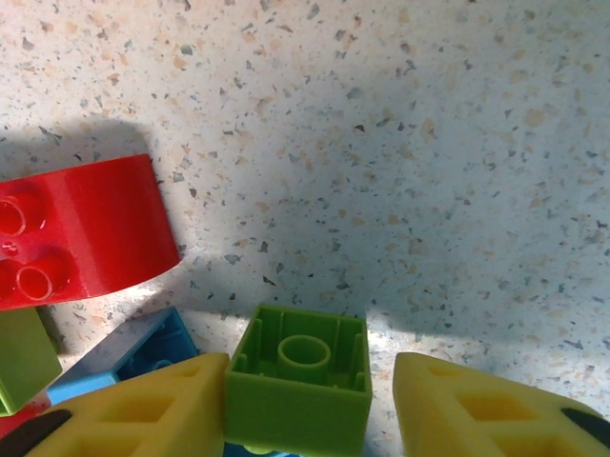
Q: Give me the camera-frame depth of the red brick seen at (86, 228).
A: 8.9 centimetres, roughly.
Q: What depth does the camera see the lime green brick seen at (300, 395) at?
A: I'd say 7.7 centimetres.
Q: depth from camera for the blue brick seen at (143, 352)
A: Maybe 10.1 centimetres.
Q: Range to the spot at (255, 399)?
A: Estimated at 7.8 centimetres.
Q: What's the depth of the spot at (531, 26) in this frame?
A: 8.2 centimetres or so.
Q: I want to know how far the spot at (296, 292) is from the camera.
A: Depth: 10.6 centimetres.
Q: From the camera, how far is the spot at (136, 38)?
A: I'd estimate 9.1 centimetres.
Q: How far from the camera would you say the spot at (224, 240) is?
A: Close to 10.4 centimetres.
